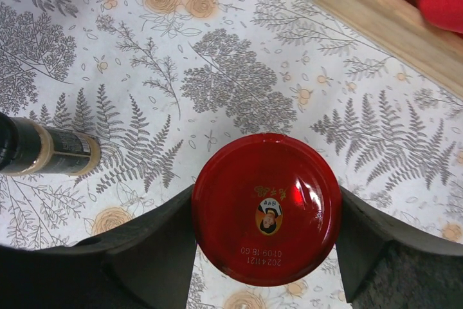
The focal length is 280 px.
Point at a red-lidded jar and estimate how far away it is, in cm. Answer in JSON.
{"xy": [266, 196], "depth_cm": 11.8}
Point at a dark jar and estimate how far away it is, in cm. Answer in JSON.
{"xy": [39, 149], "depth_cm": 18.6}
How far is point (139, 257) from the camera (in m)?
0.075
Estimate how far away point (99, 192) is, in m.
0.263
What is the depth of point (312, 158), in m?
0.120
